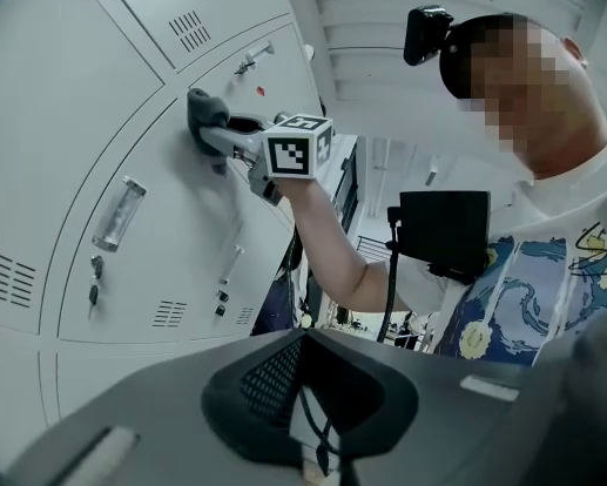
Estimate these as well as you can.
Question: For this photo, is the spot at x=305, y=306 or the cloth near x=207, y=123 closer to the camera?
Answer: The cloth near x=207, y=123, it seems.

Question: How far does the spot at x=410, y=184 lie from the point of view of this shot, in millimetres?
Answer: 4321 mm.

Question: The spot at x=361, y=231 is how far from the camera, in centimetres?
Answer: Roughly 545.9 cm from the viewpoint.

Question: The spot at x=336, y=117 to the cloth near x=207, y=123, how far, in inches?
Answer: Looks like 68.1 in.

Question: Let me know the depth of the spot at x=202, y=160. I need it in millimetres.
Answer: Around 296 mm.

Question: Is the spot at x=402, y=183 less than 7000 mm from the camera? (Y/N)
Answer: Y

